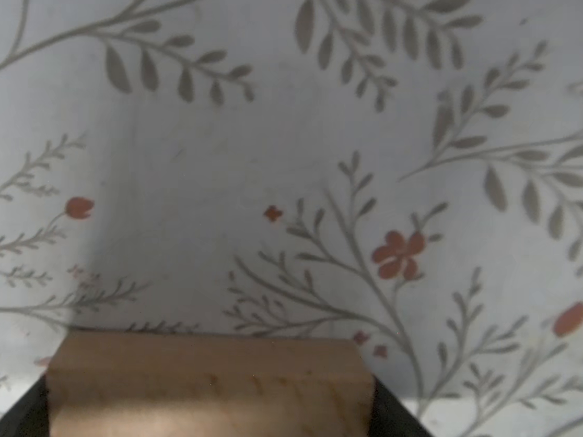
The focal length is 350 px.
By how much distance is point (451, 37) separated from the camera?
0.272ft

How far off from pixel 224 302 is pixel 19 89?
0.228ft

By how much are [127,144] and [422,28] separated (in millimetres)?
69

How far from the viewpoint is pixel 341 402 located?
88 mm

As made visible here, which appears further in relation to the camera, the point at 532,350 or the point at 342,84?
the point at 532,350

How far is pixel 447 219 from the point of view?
0.10m

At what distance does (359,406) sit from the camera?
0.09 m

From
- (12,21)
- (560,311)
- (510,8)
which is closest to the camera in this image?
(12,21)

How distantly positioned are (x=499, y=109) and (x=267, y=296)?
0.219ft

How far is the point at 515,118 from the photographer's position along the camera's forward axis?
0.09 m

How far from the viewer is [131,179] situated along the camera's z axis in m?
0.08

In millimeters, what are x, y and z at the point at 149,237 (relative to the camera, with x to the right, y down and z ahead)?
(-36, 5, 83)

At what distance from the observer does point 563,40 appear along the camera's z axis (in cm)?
8.8

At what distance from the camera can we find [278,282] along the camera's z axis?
93mm

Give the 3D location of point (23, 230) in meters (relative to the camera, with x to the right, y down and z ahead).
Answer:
(-0.067, 0.003, 0.076)

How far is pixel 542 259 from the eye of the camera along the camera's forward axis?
4.07 inches

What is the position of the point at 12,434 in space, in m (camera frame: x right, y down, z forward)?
(-0.055, 0.041, 0.062)

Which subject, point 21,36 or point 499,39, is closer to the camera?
point 21,36

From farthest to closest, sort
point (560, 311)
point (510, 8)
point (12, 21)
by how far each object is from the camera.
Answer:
point (560, 311) → point (510, 8) → point (12, 21)

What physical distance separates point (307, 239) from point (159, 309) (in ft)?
0.14

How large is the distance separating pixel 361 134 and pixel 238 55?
0.108ft

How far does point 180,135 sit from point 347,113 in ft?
0.13

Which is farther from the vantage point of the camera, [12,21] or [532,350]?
[532,350]
